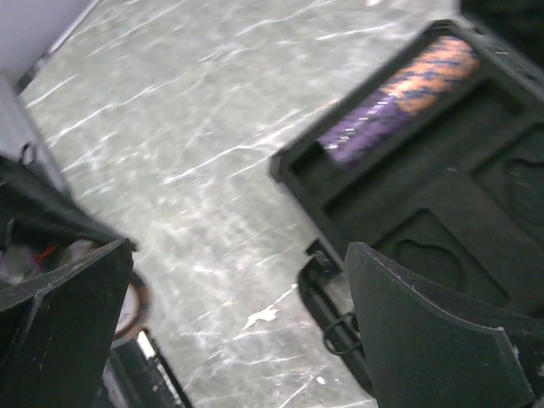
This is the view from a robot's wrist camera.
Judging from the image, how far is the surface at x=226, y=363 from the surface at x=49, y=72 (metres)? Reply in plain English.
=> The surface at x=49, y=72 lies at a distance from the surface at x=226, y=363 of about 0.502 m.
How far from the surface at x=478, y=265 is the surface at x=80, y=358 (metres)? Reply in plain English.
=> Going straight from the surface at x=80, y=358 to the surface at x=478, y=265 covers 0.288 m.
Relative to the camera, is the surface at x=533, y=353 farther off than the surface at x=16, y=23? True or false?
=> false
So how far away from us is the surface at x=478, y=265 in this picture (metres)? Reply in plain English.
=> The estimated depth of the surface at x=478, y=265 from the camera is 0.294 m.
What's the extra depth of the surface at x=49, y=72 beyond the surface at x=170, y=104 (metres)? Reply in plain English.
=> Along the depth axis, the surface at x=49, y=72 lies beyond the surface at x=170, y=104 by 0.082 m.
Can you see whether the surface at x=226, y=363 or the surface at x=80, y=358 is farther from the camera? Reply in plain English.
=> From the camera's viewpoint, the farther of the surface at x=226, y=363 and the surface at x=80, y=358 is the surface at x=226, y=363.
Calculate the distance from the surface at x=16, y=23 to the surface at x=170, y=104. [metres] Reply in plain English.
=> Going straight from the surface at x=16, y=23 to the surface at x=170, y=104 covers 0.311 m.
